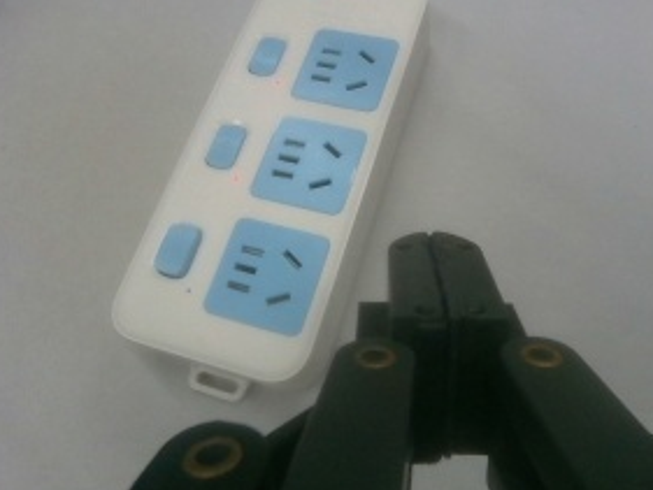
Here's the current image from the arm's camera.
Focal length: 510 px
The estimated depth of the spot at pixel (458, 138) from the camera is 20.3 centimeters.
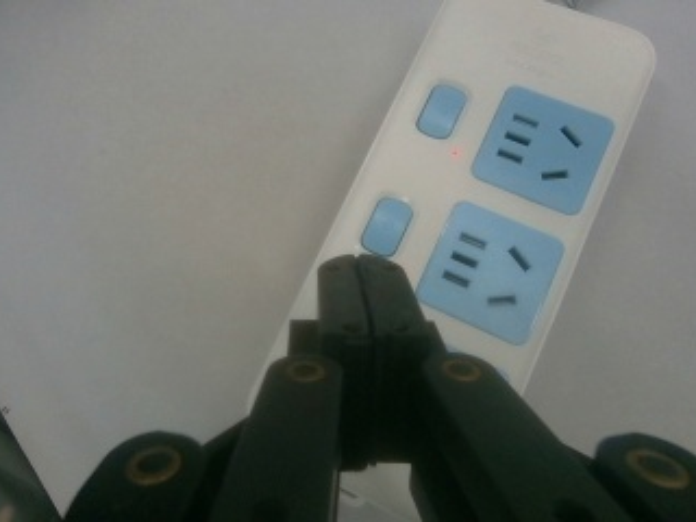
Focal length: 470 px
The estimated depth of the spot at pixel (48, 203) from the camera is 18.2 centimeters.
